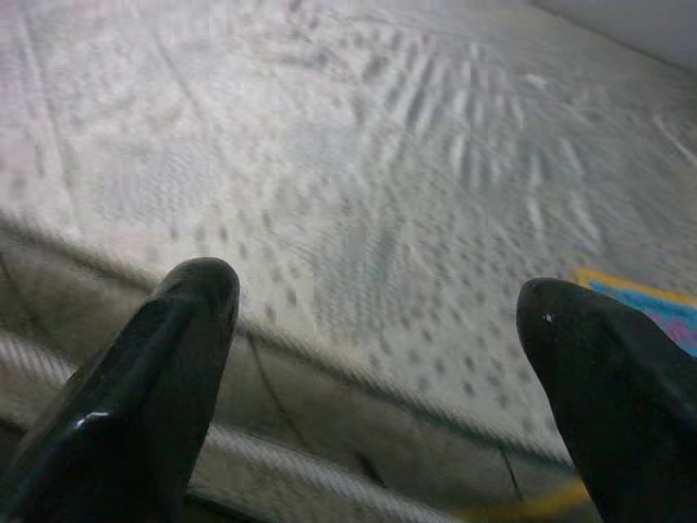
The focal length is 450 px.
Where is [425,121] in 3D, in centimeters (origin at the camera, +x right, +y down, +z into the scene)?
(7.6, -15.5, 48.9)

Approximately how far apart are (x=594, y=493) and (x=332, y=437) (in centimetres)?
19.4

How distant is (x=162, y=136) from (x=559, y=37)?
1050 mm

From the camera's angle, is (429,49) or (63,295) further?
(429,49)

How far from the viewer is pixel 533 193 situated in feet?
1.503

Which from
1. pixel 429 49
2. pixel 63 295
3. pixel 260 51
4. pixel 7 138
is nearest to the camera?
pixel 63 295

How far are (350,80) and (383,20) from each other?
26.6 centimetres

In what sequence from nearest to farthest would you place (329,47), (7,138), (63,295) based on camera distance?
(63,295)
(7,138)
(329,47)

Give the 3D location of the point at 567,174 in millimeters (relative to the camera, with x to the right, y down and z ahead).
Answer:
(250, -103, 522)

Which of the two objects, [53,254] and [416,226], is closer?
[53,254]

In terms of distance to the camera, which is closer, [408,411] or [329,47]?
[408,411]

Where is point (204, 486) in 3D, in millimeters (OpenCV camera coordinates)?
(-114, 169, 331)

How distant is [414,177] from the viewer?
0.402m

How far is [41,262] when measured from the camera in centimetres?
23.6

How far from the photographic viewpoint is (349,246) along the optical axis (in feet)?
1.018

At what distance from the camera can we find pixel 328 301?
272mm

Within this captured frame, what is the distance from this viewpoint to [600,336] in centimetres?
7.2

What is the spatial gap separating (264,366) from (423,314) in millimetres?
109

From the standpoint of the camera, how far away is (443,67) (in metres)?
0.637

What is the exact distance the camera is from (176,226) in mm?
274

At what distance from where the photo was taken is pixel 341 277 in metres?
0.289

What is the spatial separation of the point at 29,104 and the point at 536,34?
102.0cm

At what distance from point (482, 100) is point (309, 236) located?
1.331 ft
